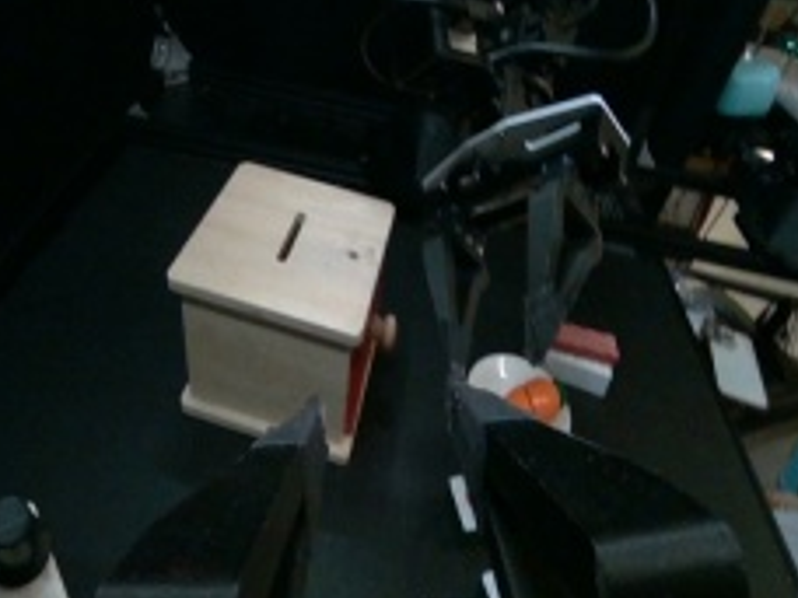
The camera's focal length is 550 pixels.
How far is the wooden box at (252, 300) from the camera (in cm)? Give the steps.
True size ≈ 14.6 cm
Edges: (170, 280), (371, 330)
Size in pixels = √((371 - 170)² + (330 - 280)²) = 207 px
Depth = focal length · true size / size in pixels = 550 · 14.6 / 207 = 38.8 cm
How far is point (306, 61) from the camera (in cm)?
84.5
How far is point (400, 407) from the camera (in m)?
0.50
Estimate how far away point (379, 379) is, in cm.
51.9
